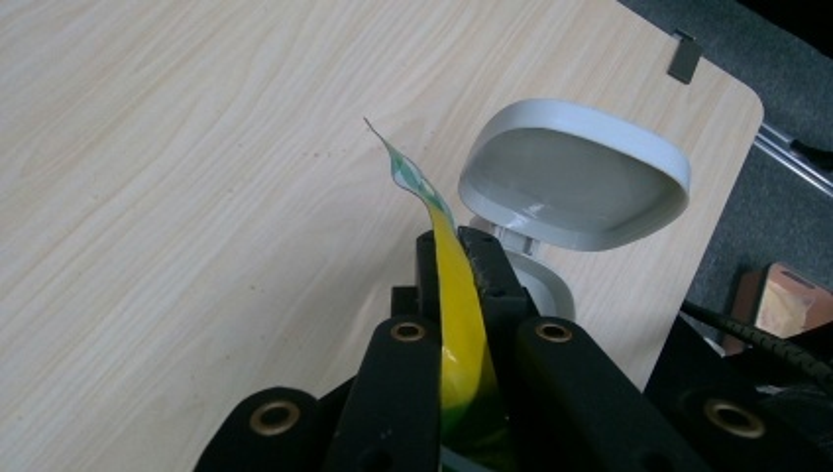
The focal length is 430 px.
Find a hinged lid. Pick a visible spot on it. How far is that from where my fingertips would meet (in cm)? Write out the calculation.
Where the fingertips would meet: at (455, 260), depth: about 11.2 cm
Hinged lid: at (574, 177), depth: about 15.4 cm
Forward = object depth - fingertip depth = 15.4 - 11.2 = 4.2 cm
Right of the fingertips: about 4.7 cm
Down from the fingertips: about -2.7 cm
Distance = sqrt(forward^2 + right^2 + down^2) = sqrt(4.2^2 + 4.7^2 + (-2.7)^2) = 6.9 cm
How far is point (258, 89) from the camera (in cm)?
31.1
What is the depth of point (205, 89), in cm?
30.5
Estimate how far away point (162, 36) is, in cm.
31.2
